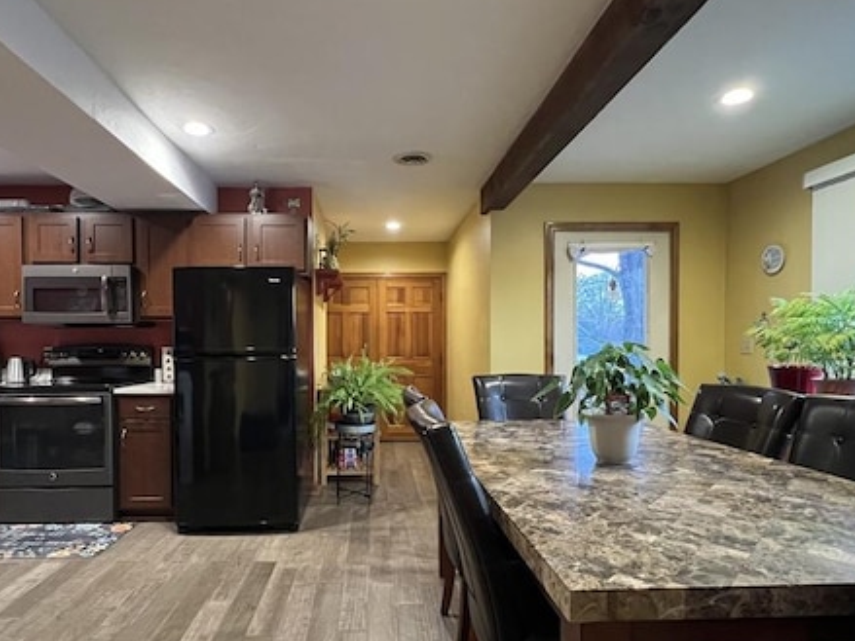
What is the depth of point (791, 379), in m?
3.00
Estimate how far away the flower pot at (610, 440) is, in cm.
188.1
